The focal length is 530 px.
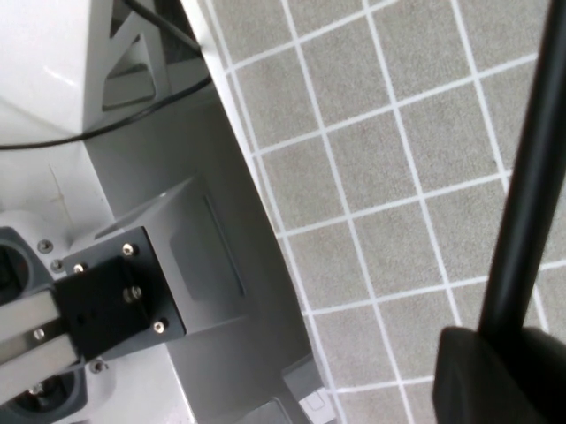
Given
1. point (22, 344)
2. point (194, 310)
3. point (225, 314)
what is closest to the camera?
point (22, 344)

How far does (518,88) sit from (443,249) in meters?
0.10

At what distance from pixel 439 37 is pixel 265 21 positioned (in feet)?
0.35

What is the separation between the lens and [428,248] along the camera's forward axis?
0.33m

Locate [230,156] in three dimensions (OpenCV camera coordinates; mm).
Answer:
(-66, -87, 698)

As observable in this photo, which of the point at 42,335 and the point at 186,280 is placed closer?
the point at 42,335

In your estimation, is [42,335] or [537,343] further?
[42,335]

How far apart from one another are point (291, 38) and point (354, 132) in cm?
6.9

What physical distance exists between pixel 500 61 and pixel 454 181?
70 millimetres

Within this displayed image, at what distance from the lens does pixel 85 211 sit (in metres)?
0.57

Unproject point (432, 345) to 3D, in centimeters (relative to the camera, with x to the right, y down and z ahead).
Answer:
(9.7, 7.8, 34.6)

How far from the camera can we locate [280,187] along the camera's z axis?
357mm

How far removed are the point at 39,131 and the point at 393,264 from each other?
409 mm

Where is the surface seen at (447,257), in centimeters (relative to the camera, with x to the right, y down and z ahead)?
(10.1, 2.1, 32.9)

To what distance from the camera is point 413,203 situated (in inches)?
12.93

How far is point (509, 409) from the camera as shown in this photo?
8.4 centimetres

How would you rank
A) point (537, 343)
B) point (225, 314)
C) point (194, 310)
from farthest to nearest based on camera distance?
point (225, 314), point (194, 310), point (537, 343)

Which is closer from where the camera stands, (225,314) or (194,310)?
(194,310)

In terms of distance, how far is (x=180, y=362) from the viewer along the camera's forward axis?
615 mm

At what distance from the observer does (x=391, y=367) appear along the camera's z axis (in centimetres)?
35.9

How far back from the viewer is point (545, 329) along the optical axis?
0.32 meters

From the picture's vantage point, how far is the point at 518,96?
29.4cm

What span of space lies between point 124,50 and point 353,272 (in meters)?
0.34
